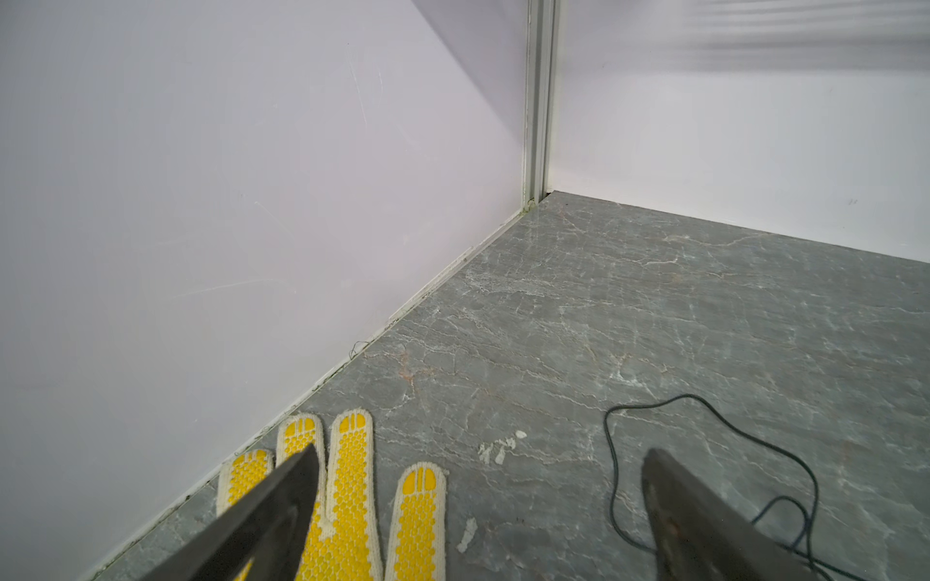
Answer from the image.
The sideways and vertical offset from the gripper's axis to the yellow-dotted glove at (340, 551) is 7.4 centimeters left and 12.5 centimeters down.
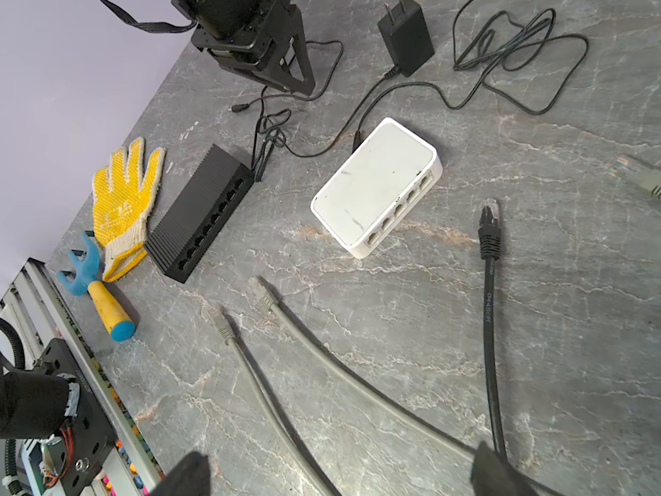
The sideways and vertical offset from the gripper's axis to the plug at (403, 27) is 5.9 centimeters right and 10.9 centimeters up.
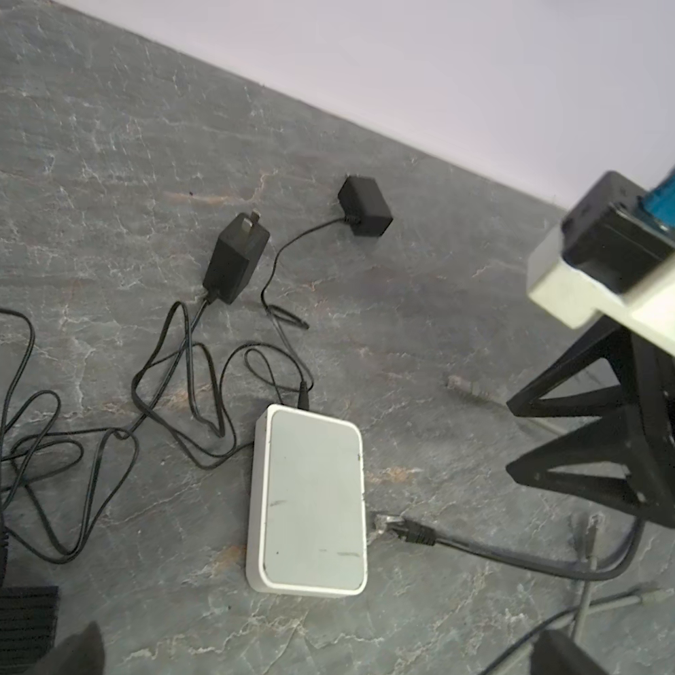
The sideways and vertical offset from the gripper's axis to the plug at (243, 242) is 3.7 centimeters left and 3.8 centimeters up.
